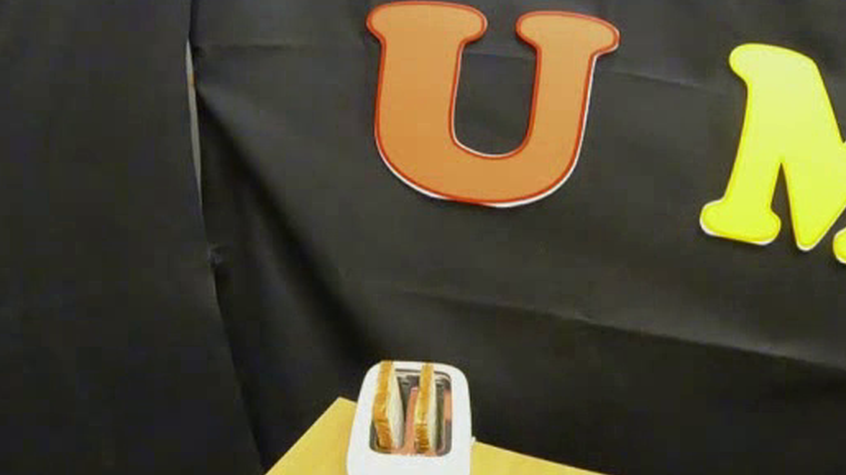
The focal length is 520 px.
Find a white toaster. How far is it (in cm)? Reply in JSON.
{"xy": [409, 462], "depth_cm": 44.1}
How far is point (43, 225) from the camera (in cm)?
51.6
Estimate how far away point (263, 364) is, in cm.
91.5
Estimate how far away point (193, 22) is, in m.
0.65
